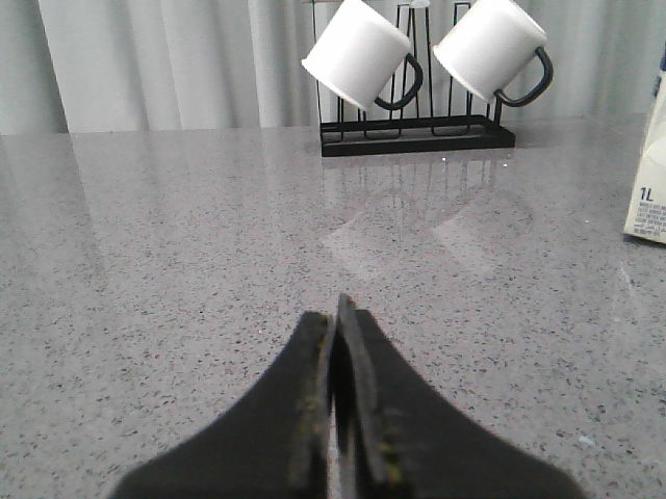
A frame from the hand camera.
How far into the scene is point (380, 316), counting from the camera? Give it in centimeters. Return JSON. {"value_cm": 28.1}
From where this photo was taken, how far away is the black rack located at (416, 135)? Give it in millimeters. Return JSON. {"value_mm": 654}
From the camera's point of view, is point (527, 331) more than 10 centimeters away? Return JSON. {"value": true}
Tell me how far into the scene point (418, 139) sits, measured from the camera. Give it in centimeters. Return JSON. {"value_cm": 59.4}
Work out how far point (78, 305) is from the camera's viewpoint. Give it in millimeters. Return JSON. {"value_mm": 307}
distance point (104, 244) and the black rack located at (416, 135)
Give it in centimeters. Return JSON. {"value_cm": 40.6}
